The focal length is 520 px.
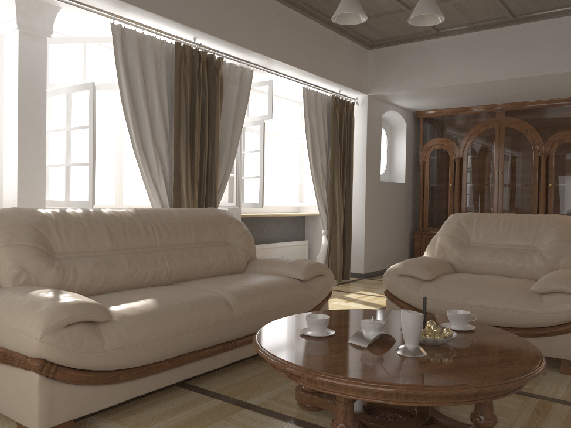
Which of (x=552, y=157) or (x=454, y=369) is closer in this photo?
(x=454, y=369)

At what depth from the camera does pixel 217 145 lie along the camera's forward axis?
14.6 ft

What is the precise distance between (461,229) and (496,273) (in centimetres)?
42

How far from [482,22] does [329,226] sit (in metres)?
2.75

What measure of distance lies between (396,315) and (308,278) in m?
0.85

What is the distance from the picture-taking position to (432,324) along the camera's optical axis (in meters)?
2.16

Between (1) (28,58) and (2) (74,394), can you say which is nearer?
(2) (74,394)

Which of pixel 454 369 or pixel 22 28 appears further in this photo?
pixel 22 28

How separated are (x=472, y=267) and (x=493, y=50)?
296 cm

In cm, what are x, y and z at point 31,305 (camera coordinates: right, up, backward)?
(-99, -36, -203)

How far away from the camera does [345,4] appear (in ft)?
7.70

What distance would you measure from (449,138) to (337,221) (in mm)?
2414

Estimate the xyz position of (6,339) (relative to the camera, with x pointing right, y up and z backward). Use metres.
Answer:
(-1.09, -0.49, -2.03)

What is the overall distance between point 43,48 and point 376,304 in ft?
11.5

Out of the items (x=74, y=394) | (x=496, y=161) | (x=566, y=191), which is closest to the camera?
(x=74, y=394)

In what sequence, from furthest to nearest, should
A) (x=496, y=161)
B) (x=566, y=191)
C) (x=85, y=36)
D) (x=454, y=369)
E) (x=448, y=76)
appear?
(x=496, y=161) > (x=566, y=191) > (x=448, y=76) > (x=85, y=36) > (x=454, y=369)

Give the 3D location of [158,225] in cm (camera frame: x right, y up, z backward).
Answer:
(-77, -7, -316)

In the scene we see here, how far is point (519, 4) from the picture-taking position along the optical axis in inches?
197

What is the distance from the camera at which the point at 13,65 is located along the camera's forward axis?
3.56 m

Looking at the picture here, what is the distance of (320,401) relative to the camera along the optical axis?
2324 mm

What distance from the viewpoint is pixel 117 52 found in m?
3.73

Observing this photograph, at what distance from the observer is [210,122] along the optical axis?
14.5 ft

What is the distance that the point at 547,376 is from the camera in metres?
2.93
